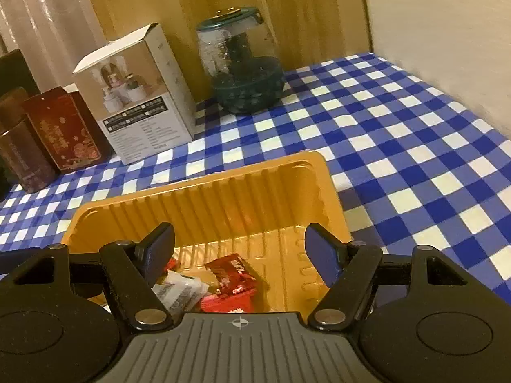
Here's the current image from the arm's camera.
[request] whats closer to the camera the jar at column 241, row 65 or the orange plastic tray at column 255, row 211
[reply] The orange plastic tray.
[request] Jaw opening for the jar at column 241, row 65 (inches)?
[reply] Approximately 4.5 in.
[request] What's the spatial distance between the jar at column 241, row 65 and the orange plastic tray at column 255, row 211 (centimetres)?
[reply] Approximately 25.0 cm.
